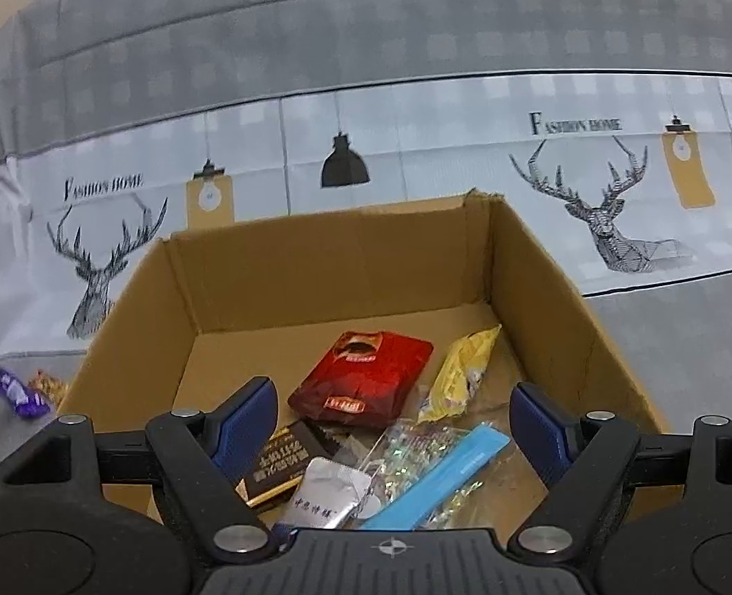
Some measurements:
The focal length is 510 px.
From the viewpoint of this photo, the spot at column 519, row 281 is 36.5 cm away.
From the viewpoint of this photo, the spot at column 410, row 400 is 35.4 cm away.
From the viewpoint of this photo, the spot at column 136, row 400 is 32.6 cm away.
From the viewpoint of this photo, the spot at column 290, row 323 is 45.7 cm away.
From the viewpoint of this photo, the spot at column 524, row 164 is 58.9 cm away.
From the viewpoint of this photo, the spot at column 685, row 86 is 57.3 cm away.
